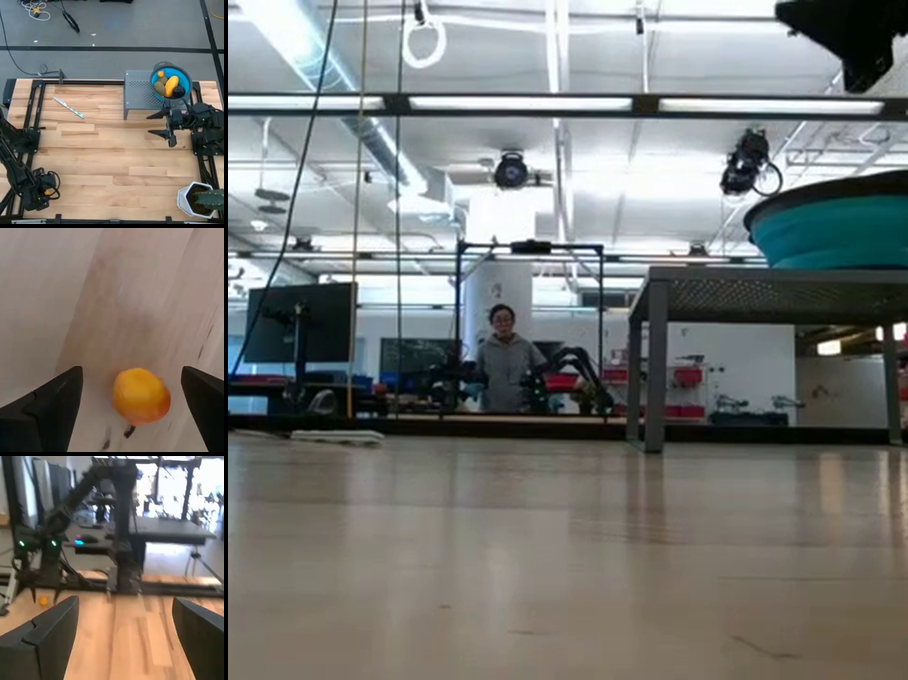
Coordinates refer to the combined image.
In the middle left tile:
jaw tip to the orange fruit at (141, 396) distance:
1.3 cm
